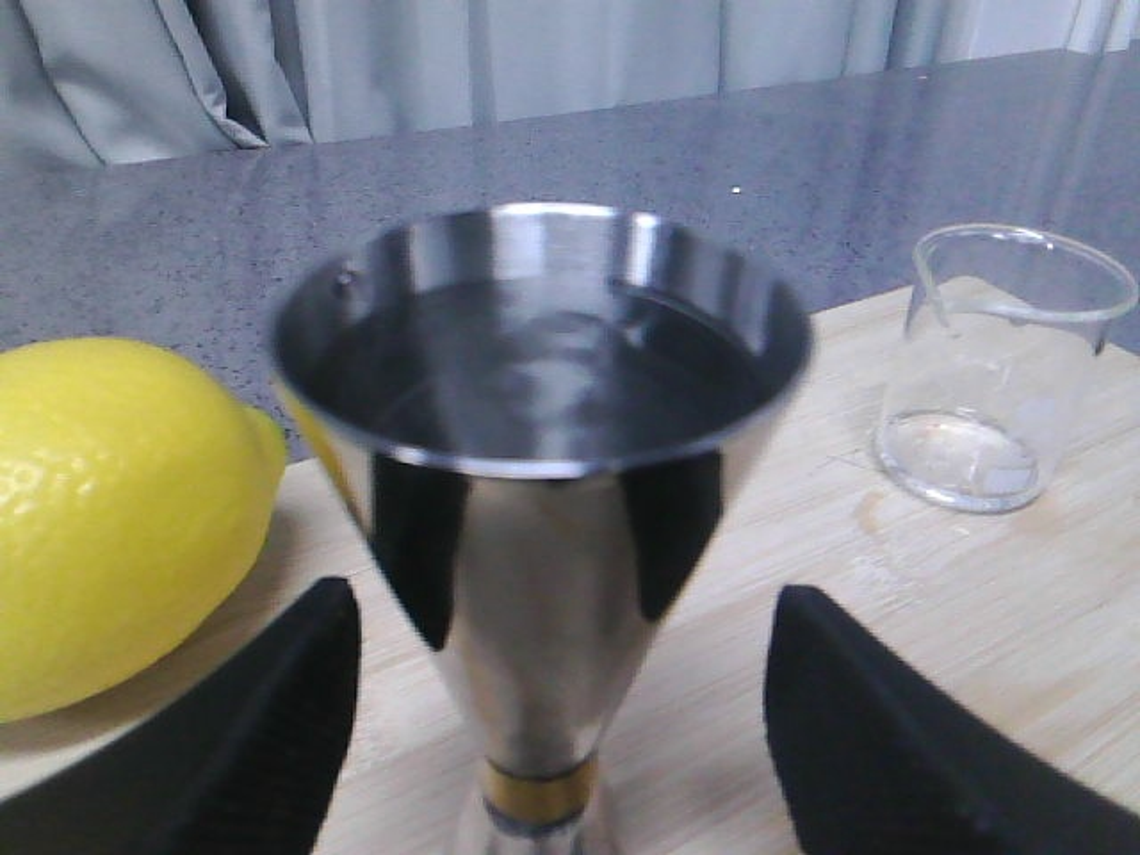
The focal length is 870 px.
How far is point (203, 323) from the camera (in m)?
0.343
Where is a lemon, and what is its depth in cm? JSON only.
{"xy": [116, 517], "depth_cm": 15.2}
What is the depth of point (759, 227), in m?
0.435
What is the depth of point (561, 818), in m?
0.110
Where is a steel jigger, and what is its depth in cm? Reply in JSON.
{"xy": [544, 464], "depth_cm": 6.0}
